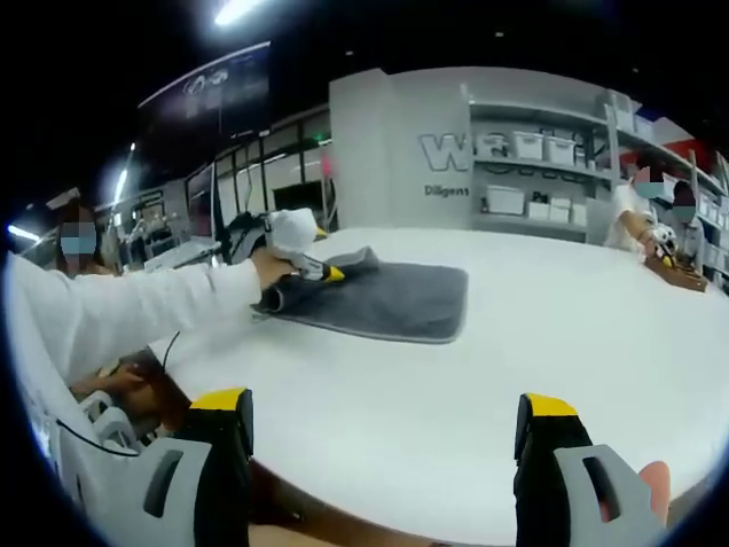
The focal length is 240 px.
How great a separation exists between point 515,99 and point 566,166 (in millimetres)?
1152

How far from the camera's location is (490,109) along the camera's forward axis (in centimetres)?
173.2

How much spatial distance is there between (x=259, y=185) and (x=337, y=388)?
4.829 metres

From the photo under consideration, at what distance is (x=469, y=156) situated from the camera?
182.4 cm

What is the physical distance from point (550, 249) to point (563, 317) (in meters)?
0.599

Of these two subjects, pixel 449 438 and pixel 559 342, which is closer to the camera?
pixel 449 438

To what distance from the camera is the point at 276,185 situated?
4.071 m

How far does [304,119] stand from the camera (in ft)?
11.069

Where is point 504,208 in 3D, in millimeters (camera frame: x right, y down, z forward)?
(1392, -673, 2079)

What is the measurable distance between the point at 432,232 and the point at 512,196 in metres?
1.547

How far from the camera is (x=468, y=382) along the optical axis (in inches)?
10.04

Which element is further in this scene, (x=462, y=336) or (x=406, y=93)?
(x=406, y=93)

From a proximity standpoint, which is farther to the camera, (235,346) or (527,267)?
(527,267)

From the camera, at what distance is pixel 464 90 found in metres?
1.604

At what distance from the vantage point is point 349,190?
2.964m

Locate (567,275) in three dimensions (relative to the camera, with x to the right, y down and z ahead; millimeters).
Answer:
(574, -2, 511)

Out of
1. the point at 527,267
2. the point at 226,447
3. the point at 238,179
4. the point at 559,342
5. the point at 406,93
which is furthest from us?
the point at 238,179

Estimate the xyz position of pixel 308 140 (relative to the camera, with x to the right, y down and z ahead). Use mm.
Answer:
(-930, -2187, 3491)

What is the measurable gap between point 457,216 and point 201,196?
2645 mm

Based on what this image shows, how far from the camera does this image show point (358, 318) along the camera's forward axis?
421 mm

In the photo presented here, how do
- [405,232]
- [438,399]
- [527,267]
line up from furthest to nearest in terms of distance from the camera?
[405,232], [527,267], [438,399]

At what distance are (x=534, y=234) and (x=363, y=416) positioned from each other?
2.805 m

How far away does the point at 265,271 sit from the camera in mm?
371
